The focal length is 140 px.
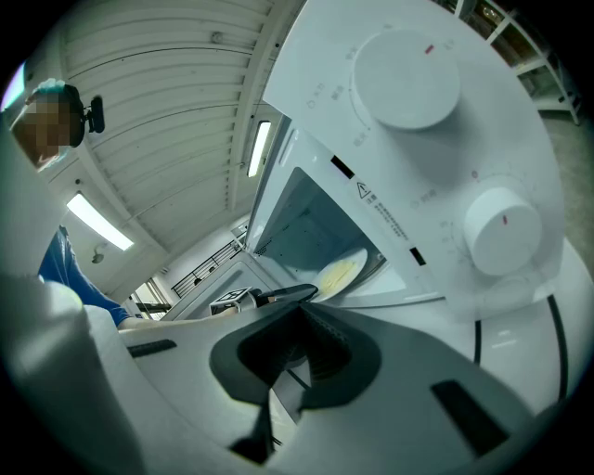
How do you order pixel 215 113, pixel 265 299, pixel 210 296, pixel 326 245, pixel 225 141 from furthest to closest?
pixel 225 141 → pixel 215 113 → pixel 326 245 → pixel 210 296 → pixel 265 299

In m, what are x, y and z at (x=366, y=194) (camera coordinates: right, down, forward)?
(0.055, -0.032, 0.103)

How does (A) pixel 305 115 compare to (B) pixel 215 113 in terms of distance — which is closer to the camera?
(A) pixel 305 115

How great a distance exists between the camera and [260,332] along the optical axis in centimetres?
6.4

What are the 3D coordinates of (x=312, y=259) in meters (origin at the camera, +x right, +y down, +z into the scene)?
(0.047, 0.077, 0.424)

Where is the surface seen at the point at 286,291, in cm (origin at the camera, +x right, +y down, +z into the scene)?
(-1.8, 9.7, 22.6)

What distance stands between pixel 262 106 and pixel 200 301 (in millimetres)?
2614

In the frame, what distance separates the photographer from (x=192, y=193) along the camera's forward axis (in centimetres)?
212.8

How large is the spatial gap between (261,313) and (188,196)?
9.442ft

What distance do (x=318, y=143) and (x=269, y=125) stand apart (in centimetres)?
233.8

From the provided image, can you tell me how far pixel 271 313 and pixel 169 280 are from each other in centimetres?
596.7

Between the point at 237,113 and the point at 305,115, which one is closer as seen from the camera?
the point at 305,115

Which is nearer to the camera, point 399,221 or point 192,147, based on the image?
point 399,221

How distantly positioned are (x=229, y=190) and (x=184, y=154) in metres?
1.444

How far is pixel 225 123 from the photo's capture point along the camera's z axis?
156.1 cm

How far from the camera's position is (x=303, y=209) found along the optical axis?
0.443 meters

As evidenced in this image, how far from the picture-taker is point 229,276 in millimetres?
307

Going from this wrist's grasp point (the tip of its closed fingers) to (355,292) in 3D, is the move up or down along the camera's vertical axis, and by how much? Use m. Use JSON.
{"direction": "down", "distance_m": 0.034}

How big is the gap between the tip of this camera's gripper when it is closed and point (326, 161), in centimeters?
11.7

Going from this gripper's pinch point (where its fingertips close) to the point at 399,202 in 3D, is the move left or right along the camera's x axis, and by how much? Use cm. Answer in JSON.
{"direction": "right", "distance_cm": 6.1}

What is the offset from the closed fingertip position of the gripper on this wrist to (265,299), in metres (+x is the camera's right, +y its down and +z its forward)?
(-0.045, 0.056, 0.113)

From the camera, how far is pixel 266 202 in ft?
0.619

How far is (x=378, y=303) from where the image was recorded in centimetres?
16.3

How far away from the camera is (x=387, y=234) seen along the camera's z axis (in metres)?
0.111

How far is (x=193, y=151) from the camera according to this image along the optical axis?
154.5cm

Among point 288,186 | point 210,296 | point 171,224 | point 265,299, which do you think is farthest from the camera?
point 171,224

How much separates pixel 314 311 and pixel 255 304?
16.0 cm
